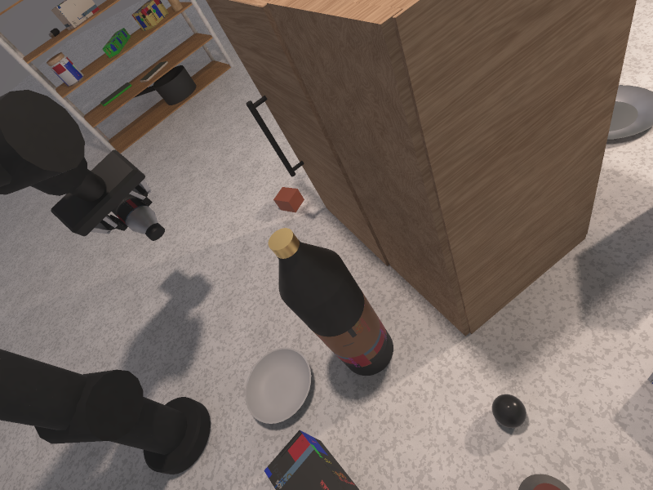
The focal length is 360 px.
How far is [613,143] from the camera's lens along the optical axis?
2.189ft

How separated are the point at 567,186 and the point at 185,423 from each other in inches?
26.76

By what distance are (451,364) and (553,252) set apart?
227 mm

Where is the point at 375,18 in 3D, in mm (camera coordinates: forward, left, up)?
(235, -31, 146)

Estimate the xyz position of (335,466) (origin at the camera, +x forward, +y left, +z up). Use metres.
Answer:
(0.492, -0.012, -0.299)

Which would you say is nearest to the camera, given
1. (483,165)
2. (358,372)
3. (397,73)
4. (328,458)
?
(397,73)

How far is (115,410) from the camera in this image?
493 millimetres

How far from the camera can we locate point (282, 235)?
0.394m

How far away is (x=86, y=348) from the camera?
903 mm

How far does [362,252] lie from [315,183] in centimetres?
17.6

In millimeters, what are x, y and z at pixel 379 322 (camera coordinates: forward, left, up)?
(548, -80, -117)

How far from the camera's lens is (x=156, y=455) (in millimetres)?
610

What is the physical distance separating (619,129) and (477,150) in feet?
1.787

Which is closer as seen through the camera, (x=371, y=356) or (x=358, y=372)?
(x=371, y=356)

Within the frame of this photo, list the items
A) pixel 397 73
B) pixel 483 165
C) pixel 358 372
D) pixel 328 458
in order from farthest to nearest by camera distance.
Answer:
pixel 358 372 > pixel 328 458 > pixel 483 165 > pixel 397 73

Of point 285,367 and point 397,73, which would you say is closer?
point 397,73

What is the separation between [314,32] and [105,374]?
0.491 meters

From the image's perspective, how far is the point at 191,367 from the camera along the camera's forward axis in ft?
2.421

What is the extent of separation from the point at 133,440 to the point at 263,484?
20.4cm

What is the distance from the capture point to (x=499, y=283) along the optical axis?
514 mm

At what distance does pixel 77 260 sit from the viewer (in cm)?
118.6

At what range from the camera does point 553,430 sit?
0.455 metres
